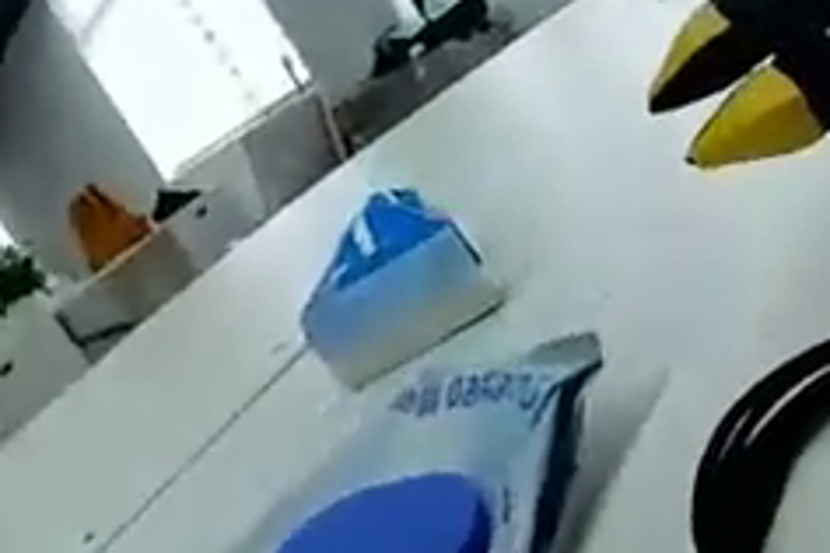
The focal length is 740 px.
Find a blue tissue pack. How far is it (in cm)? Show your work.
Position in the image: (400, 281)
Edge pixels: (306, 336), (463, 231)
Size in the image = √((463 - 306)² + (336 - 231)²) = 189 px
Real size ≈ 10.4 cm
Depth = focal length × real size / size in the image = 740 × 10.4 / 189 = 40.7 cm
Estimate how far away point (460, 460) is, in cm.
26.0
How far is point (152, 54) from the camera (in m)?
3.815
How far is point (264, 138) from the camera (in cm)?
277.8
